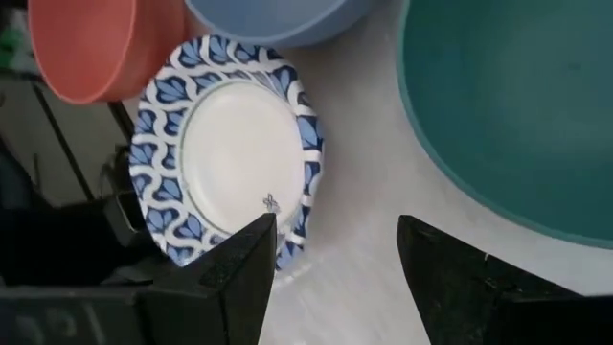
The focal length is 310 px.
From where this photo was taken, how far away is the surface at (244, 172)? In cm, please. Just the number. 28.3
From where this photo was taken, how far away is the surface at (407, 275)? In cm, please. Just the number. 9.7
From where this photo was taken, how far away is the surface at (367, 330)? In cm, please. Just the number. 23.4
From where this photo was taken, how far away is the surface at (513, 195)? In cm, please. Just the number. 14.1
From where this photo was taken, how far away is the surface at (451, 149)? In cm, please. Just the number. 14.6
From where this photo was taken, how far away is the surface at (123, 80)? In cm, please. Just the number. 26.4
